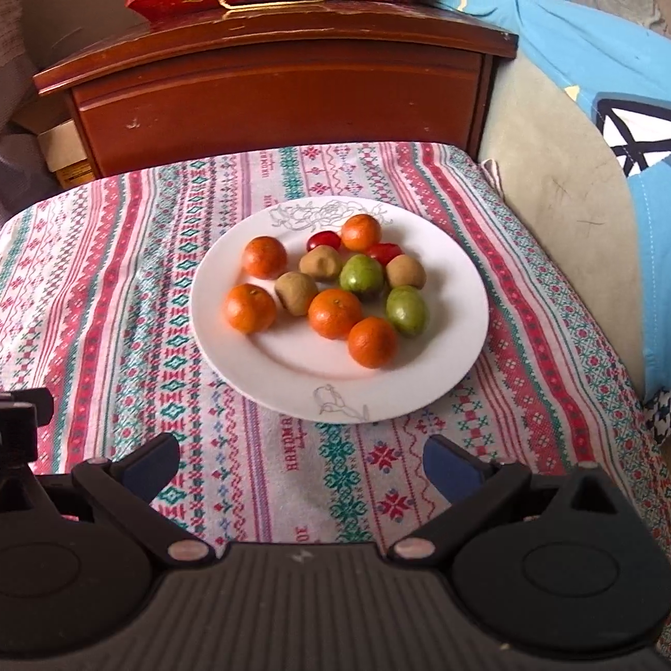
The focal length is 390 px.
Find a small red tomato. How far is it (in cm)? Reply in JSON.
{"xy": [330, 238], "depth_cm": 27.6}
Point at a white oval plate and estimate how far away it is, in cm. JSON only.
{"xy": [299, 373], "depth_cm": 22.6}
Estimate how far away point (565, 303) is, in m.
0.238
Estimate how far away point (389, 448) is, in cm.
20.5
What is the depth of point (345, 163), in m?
0.360
